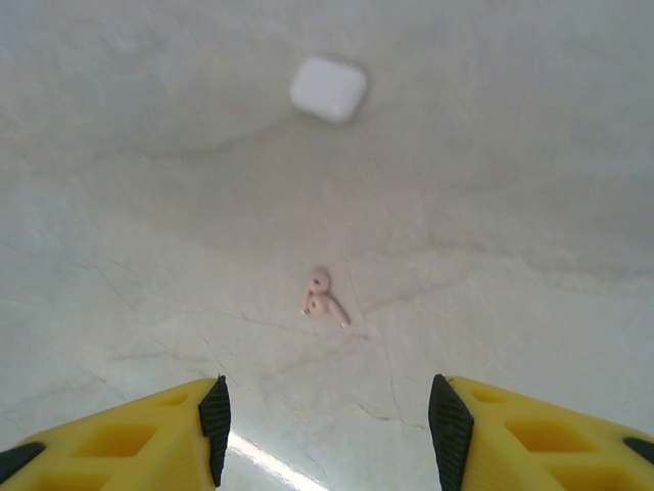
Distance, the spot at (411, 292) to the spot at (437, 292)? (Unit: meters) Approx. 0.018 meters.
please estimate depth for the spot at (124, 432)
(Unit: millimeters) Approx. 70 millimeters.
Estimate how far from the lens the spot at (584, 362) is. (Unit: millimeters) Approx. 236 millimeters.
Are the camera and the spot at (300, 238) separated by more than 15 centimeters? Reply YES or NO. YES.
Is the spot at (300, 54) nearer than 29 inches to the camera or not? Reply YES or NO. YES.
